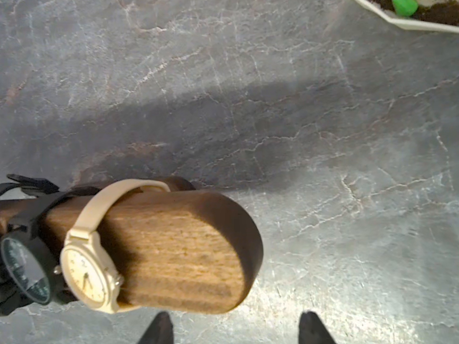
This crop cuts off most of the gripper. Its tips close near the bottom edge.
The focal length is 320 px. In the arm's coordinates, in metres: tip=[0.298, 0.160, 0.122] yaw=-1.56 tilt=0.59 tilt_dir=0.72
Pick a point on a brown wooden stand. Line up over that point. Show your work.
Brown wooden stand: pixel (181, 241)
Spot straight below the gripper: (307, 236)
Gap right in the image ≈ -0.035 m
Gap up in the image ≈ 0.015 m
Image right, in the arm's axes = (cos(yaw), sin(yaw)) = (cos(-1.56), sin(-1.56)) = (0.011, -1.000)
Image up, in the arm's axes = (-sin(yaw), cos(yaw)) = (1.000, 0.011)
Move = gap right * image right + gap up * image up = -0.035 * (0.011, -1.000) + 0.015 * (1.000, 0.011) = (0.015, 0.035) m
Target = tip + move = (0.298, 0.160) + (0.015, 0.035) = (0.313, 0.195) m
Length of the move = sqrt(0.015^2 + 0.035^2) = 0.038 m
Lined up before moving (within 0.02 m)? 0.038 >= 0.02, so no
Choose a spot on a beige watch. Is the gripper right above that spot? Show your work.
Beige watch: pixel (94, 279)
Spot straight below the gripper: (307, 236)
Gap right in the image ≈ -0.076 m
Gap up in the image ≈ -0.003 m
Image right, in the arm's axes = (cos(yaw), sin(yaw)) = (cos(-1.56), sin(-1.56)) = (0.011, -1.000)
Image up, in the arm's axes = (-sin(yaw), cos(yaw)) = (1.000, 0.011)
Move = gap right * image right + gap up * image up = -0.076 * (0.011, -1.000) + (-0.003) * (1.000, 0.011) = (-0.004, 0.076) m
Target = tip + move = (0.298, 0.160) + (-0.004, 0.076) = (0.294, 0.236) m
Length of the move = sqrt((-0.004)^2 + 0.076^2) = 0.076 m
Lined up (within 0.02 m)? 0.076 >= 0.02, so no
